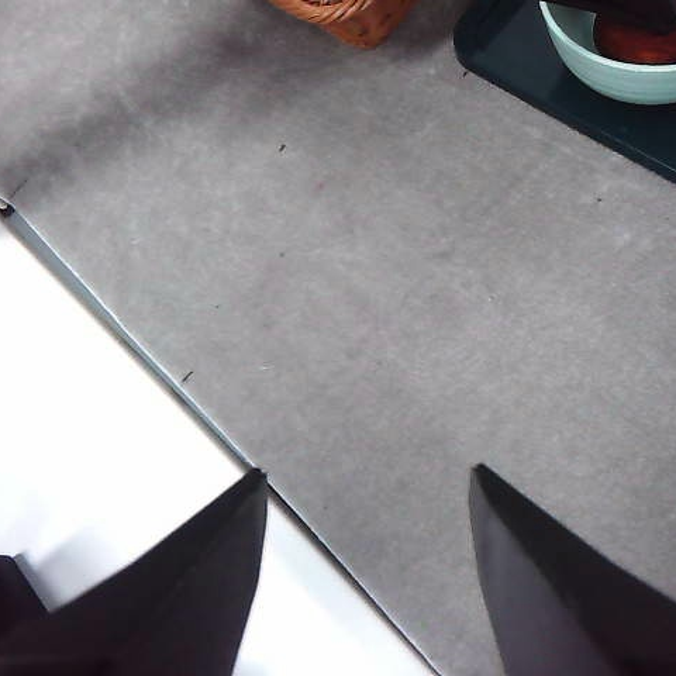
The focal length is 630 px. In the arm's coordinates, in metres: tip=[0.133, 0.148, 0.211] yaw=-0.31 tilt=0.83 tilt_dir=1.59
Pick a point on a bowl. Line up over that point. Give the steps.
Bowl: pixel (649, 78)
Spot straight below the gripper: (503, 560)
Offset right in the image ≈ 0.089 m
Offset up in the image ≈ 0.202 m
Image right, in the arm's axes = (cos(yaw), sin(yaw)) = (cos(-0.31), sin(-0.31)) = (0.952, -0.305)
Image up, in the arm's axes = (-sin(yaw), cos(yaw)) = (0.305, 0.952)
Move = offset right × image right + offset up × image up = 0.089 × (0.952, -0.305) + 0.202 × (0.305, 0.952) = (0.146, 0.165) m
Target = tip + move = (0.133, 0.148) + (0.146, 0.165) = (0.279, 0.313) m
Length of the move = √(0.146² + 0.165²) = 0.220 m
Already lined up (within 0.02 m)? 0.220 ≥ 0.02, so no
